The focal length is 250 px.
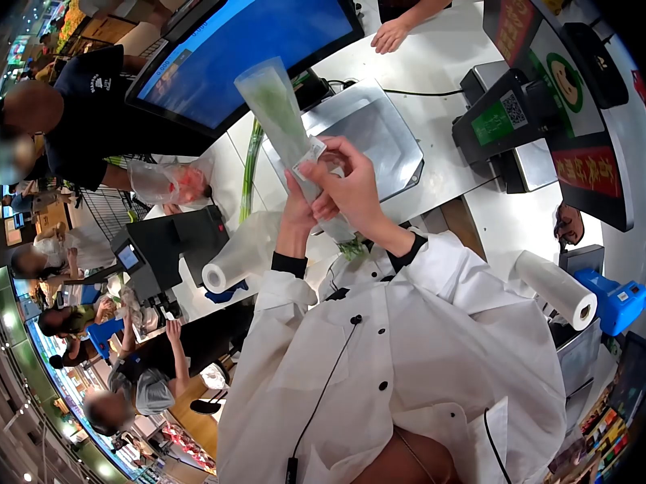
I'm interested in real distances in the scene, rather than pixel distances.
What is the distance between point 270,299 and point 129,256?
480 millimetres

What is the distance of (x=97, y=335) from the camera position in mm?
984

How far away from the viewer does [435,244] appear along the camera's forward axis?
32.5 centimetres

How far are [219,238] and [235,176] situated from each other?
240 mm

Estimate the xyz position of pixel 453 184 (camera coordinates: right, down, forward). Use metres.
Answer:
(0.395, -0.174, 0.663)

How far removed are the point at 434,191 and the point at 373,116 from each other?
29.7 centimetres

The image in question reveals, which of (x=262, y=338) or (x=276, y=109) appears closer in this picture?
(x=276, y=109)

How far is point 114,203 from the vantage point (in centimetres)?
135.8

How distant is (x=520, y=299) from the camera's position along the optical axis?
10.19 inches

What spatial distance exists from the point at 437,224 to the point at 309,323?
51.06 inches

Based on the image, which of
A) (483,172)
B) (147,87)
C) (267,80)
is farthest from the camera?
(483,172)

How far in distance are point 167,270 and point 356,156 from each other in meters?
0.599

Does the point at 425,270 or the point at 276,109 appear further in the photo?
the point at 425,270

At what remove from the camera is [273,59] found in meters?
0.202

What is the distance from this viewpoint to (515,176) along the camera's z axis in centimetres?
49.7

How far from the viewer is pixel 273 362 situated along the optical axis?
1.169 ft

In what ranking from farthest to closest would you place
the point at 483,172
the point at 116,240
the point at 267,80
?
the point at 483,172 > the point at 116,240 > the point at 267,80

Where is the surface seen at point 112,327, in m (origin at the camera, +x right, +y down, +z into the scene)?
(-1.321, 0.542, 1.078)

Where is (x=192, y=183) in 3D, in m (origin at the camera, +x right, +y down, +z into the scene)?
(-0.477, -0.220, 0.805)

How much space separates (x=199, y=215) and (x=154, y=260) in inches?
10.25

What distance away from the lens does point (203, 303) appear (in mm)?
986

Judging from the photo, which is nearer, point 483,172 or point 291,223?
point 291,223

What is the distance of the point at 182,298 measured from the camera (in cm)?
103.3
